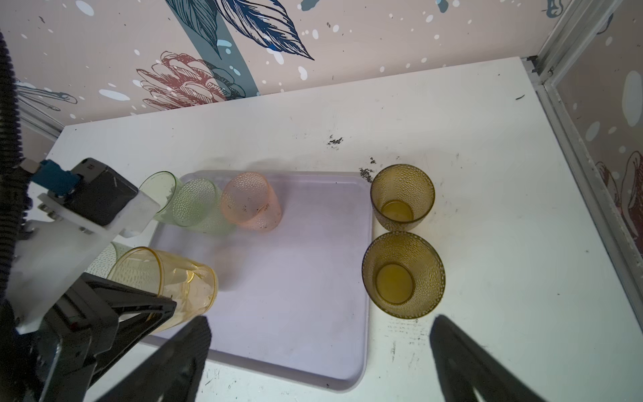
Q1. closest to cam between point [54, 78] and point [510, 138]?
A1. point [510, 138]

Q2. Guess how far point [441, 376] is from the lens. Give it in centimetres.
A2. 8.6

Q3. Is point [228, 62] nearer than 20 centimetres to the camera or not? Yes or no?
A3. no

